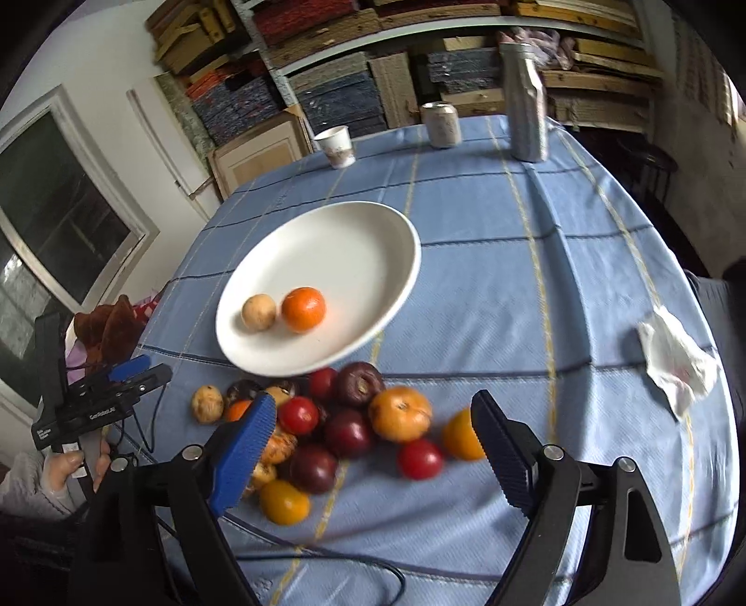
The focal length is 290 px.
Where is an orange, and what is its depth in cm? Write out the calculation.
Pixel: (304, 306)
Edges: (284, 318), (323, 298)
Span in pixels = √((323 - 284)² + (318 - 298)²) = 44 px
Real span ≈ 4.4 cm
Depth = focal length × real span / span in pixels = 290 × 4.4 / 44 = 29.0 cm
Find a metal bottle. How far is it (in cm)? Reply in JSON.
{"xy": [521, 112], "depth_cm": 32.3}
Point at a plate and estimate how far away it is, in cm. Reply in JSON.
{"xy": [355, 251], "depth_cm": 35.2}
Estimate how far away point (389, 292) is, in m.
0.29
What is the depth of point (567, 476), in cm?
5.7
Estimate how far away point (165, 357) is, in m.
0.38
